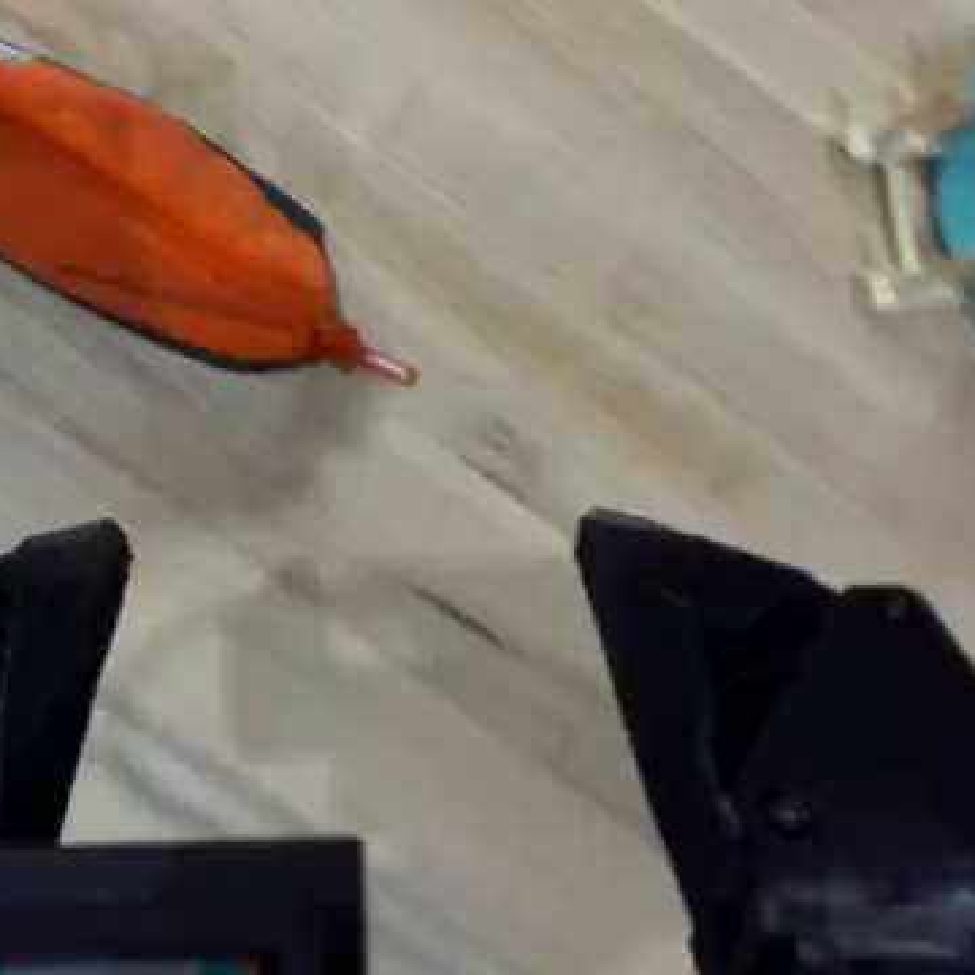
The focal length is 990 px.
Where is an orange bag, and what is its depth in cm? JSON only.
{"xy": [50, 163], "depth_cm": 35.6}
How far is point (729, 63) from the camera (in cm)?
46.9
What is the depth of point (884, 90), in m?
0.47
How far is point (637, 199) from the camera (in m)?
0.46
